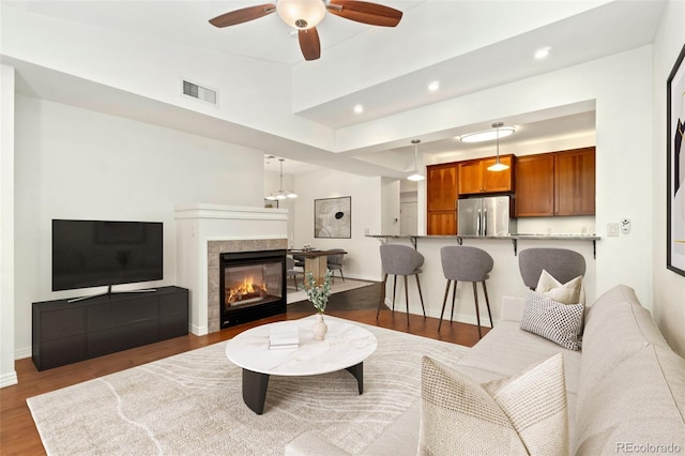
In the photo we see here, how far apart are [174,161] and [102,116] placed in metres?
0.85

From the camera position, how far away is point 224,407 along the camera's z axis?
2.19 m

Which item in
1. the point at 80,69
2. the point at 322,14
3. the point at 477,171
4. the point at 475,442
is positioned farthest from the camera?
the point at 477,171

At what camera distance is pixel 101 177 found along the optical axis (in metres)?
3.58

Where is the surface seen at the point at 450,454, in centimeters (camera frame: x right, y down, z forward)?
(23, 49, 73)

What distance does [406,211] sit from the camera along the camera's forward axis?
918cm

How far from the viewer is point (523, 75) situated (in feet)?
10.9

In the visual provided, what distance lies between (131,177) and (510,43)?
401cm

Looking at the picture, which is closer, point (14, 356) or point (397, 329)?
point (14, 356)

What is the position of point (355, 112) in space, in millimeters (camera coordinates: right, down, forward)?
(173, -1492, 4352)

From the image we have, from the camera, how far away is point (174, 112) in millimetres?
3496

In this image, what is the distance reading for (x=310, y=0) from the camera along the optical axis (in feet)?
6.88

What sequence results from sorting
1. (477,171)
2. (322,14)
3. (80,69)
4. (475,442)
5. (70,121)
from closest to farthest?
(475,442), (322,14), (80,69), (70,121), (477,171)

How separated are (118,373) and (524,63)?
4402 millimetres

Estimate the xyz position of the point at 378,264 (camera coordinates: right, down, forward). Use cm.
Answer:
(83, 85, 773)

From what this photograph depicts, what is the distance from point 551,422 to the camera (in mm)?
732

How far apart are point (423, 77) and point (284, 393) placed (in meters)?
3.07

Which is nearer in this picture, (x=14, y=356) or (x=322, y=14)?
(x=322, y=14)

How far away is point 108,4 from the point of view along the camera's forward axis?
2627mm

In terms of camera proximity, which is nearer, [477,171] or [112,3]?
[112,3]

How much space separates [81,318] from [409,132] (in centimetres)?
400

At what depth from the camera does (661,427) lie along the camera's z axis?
63 centimetres

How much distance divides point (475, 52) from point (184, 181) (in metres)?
3.57
